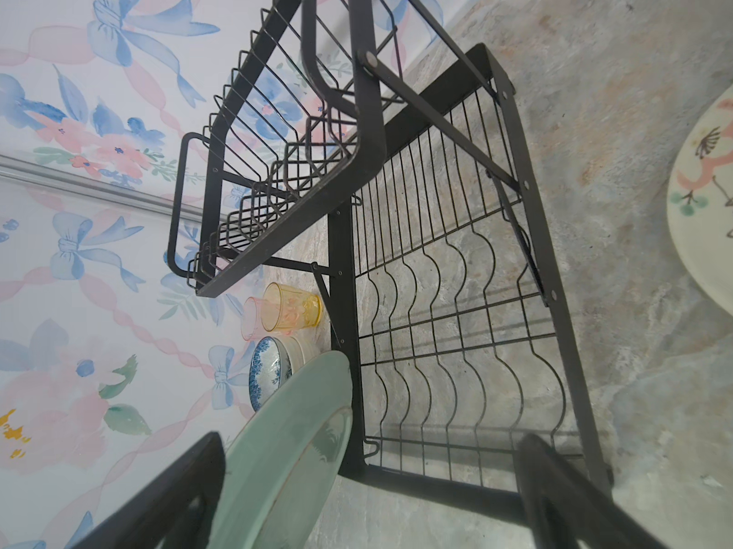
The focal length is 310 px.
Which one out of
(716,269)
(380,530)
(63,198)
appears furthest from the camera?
(63,198)

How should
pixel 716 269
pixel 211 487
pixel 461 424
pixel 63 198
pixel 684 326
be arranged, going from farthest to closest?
pixel 63 198
pixel 461 424
pixel 684 326
pixel 716 269
pixel 211 487

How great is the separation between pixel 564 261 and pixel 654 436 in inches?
5.59

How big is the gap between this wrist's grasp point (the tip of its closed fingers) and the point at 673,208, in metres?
0.265

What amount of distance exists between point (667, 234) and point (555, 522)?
261 millimetres

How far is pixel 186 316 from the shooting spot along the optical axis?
0.754 m

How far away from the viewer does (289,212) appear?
0.179 metres

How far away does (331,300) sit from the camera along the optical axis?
43.9cm

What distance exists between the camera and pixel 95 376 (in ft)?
2.000

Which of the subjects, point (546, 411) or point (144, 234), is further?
point (144, 234)

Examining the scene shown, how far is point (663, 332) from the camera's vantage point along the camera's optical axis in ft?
0.758

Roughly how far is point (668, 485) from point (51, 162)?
1.030 metres

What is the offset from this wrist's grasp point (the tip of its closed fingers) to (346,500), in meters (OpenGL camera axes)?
(-0.030, -0.273, -0.376)

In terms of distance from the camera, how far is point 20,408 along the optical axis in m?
0.532

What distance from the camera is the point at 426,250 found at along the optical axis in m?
0.416

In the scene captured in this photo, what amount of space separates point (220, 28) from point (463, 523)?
26.59 inches

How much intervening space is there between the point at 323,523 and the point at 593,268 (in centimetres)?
52.5

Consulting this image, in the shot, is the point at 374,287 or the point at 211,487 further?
the point at 374,287

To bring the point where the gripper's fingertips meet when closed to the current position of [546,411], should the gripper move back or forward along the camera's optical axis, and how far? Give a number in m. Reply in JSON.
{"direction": "forward", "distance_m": 0.189}

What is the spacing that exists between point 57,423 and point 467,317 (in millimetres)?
725

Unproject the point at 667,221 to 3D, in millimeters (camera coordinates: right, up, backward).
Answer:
(213, 35, -215)

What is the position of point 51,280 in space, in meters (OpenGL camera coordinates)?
(-0.620, -0.010, -0.616)

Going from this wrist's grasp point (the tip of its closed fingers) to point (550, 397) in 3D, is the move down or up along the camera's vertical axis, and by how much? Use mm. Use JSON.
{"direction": "down", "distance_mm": 56}

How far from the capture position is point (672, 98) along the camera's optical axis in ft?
0.807

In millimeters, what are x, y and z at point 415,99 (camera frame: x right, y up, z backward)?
(27, 91, -171)

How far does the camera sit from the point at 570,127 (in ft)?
0.987
